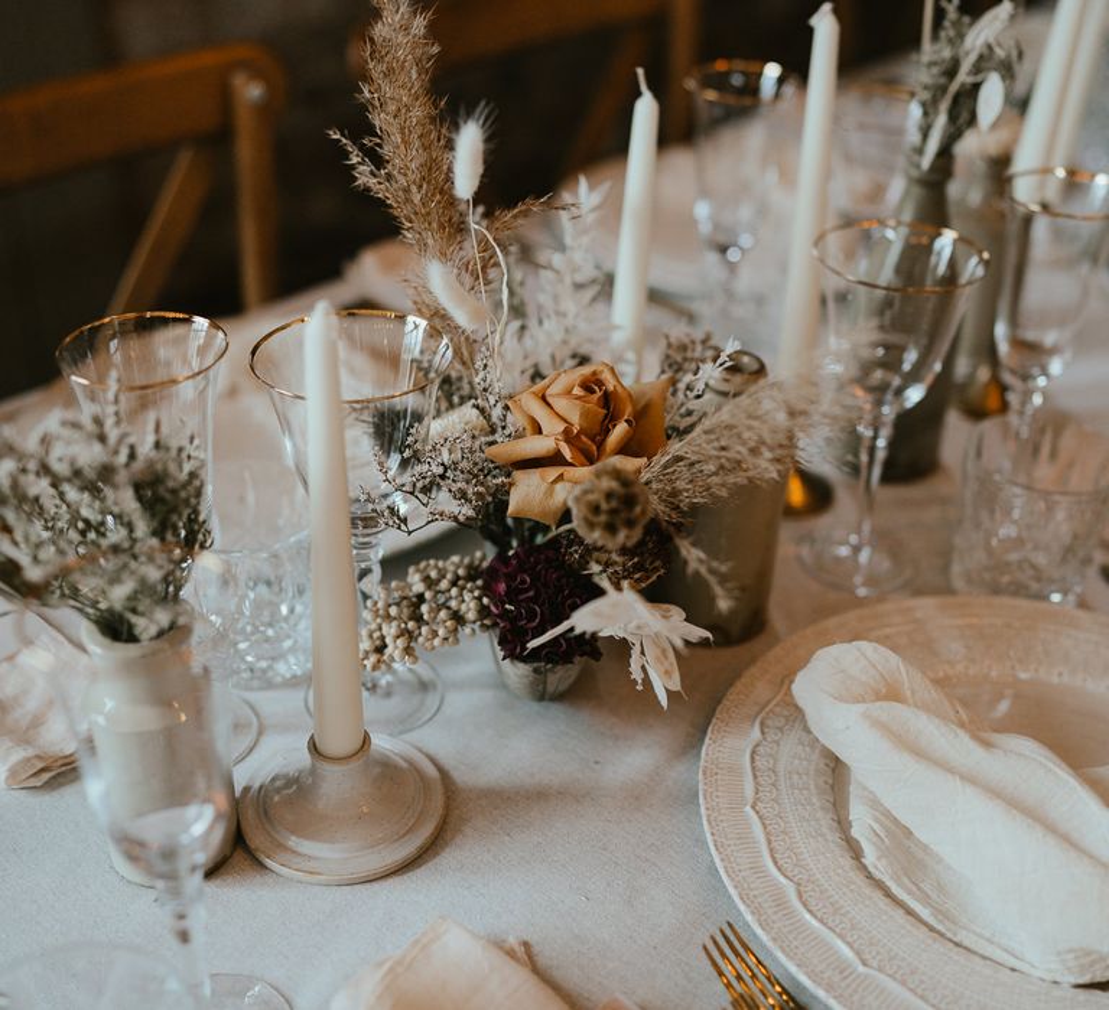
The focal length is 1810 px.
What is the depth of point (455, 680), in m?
0.969
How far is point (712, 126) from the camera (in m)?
1.260
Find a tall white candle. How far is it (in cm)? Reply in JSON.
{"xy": [331, 549], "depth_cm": 79.2}
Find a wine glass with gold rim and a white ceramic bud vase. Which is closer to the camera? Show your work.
Wine glass with gold rim: at (374, 456), depth ≈ 85.3 cm
White ceramic bud vase: at (149, 730), depth ≈ 76.2 cm
Compare the depths: 76.2 < 85.3
Closer: white ceramic bud vase
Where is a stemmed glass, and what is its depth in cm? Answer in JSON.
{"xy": [159, 403], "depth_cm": 81.6}
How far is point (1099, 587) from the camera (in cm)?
106.4
